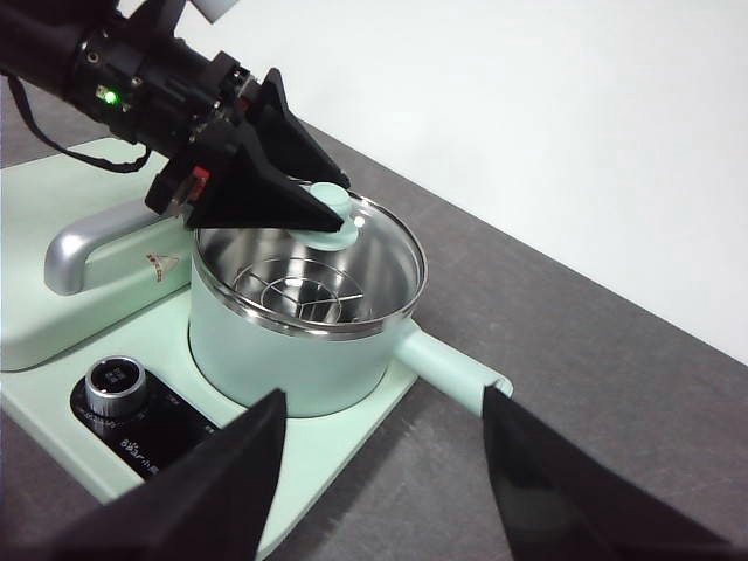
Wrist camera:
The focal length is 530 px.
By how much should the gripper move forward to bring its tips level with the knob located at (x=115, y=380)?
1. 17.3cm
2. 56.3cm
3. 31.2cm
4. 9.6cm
1
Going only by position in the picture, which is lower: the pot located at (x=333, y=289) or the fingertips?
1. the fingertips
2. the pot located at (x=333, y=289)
1
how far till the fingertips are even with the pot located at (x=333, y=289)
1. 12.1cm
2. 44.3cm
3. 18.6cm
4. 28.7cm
4
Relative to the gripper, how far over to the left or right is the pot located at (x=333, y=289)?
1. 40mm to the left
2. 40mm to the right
1
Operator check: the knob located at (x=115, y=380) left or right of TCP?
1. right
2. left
2
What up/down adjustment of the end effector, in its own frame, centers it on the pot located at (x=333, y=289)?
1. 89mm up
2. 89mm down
2
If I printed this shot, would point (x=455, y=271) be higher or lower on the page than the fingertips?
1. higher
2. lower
1
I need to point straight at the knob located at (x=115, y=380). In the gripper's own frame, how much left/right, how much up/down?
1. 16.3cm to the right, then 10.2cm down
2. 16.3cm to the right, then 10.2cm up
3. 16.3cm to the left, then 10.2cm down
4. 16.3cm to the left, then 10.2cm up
3
